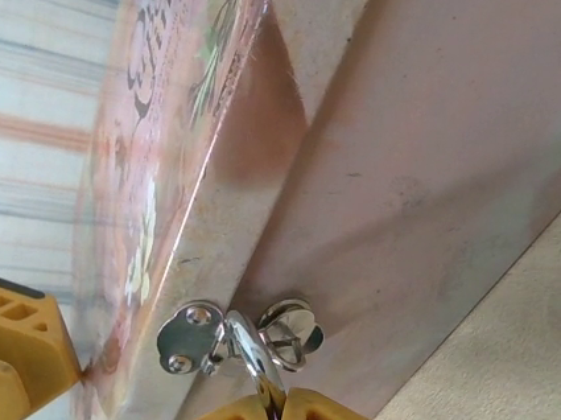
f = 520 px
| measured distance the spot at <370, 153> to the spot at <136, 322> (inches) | 2.5 |
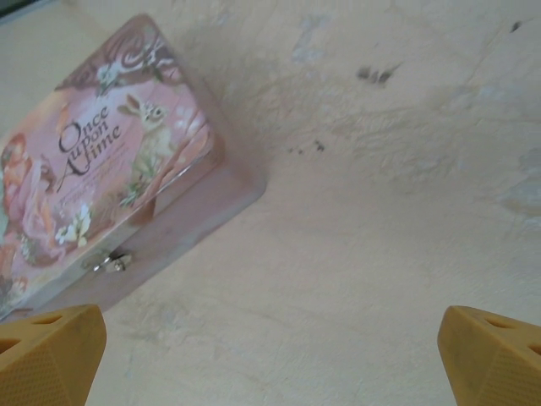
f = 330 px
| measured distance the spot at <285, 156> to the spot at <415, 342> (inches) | 6.6 |
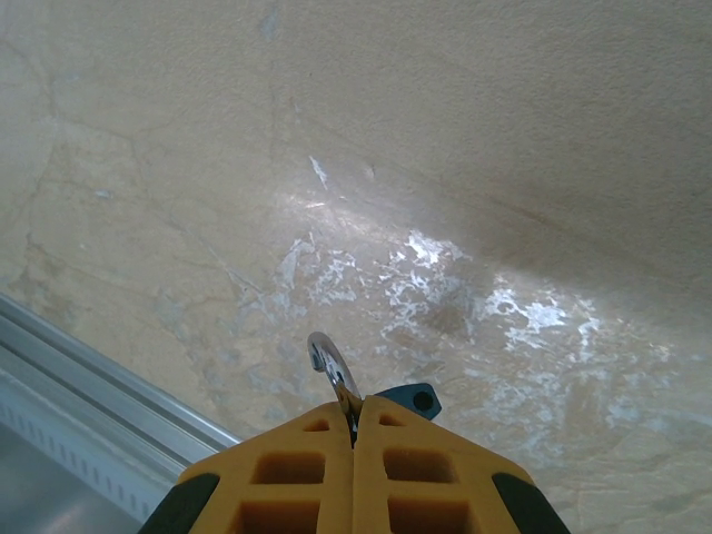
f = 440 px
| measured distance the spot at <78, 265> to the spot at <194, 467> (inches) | 7.5 |
